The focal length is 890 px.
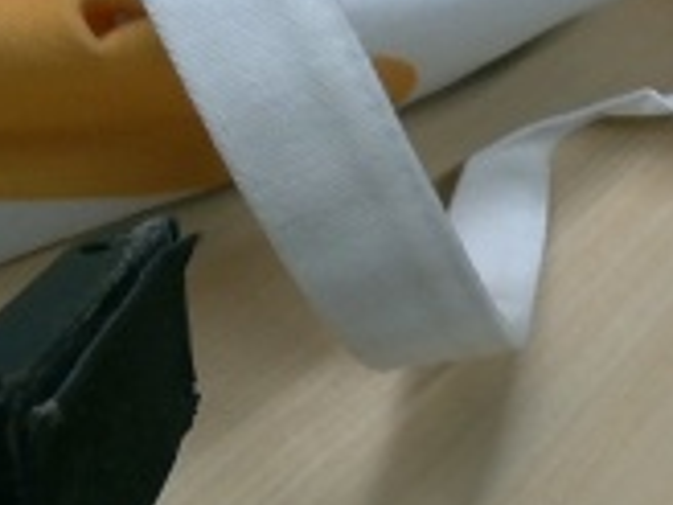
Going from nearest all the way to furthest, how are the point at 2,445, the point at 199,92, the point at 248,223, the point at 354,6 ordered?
1. the point at 2,445
2. the point at 199,92
3. the point at 354,6
4. the point at 248,223

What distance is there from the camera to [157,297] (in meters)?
0.094

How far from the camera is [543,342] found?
0.194 metres

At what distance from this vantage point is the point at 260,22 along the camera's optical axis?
0.390 ft

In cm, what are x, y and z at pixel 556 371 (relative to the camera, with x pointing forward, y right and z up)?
(19.0, 4.8, -2.6)

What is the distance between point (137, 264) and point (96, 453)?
20mm

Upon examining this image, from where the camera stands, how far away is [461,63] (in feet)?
0.591

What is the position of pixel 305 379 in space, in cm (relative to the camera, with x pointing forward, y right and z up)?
(18.7, -0.6, -2.6)

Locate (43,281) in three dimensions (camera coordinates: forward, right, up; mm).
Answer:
(87, -27, -3)

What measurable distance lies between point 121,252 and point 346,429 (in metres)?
0.098

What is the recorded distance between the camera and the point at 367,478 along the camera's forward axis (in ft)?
0.574

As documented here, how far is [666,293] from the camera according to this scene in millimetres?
203

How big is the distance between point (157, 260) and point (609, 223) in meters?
0.148

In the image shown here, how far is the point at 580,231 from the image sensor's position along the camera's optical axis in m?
0.212

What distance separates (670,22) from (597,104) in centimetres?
4.9

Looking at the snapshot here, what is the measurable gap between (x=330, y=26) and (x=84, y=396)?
0.063 meters

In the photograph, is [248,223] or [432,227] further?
[248,223]

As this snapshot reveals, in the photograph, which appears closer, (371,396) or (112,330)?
(112,330)

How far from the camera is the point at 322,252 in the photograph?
0.129 metres

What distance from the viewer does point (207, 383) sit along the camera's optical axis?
185mm

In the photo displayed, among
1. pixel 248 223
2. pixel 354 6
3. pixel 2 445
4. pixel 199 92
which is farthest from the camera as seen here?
pixel 248 223

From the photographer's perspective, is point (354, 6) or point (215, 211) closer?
point (354, 6)
